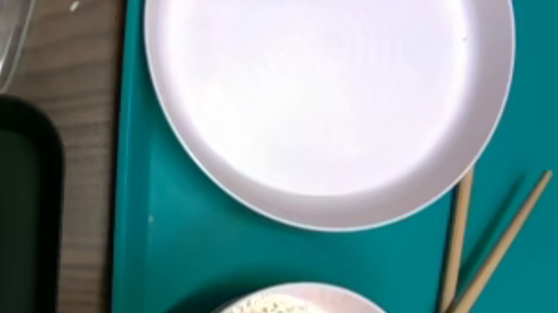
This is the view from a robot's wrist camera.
Tell me the depth offset from the surface at column 103, row 37 to the surface at column 498, row 216.
Answer:
About 68 mm.
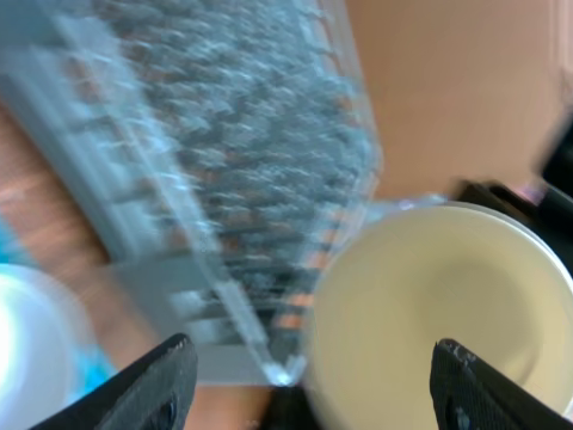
Tell me the depth offset from the surface at column 127, row 298 to the surface at column 406, row 50.
Answer:
About 389 mm.
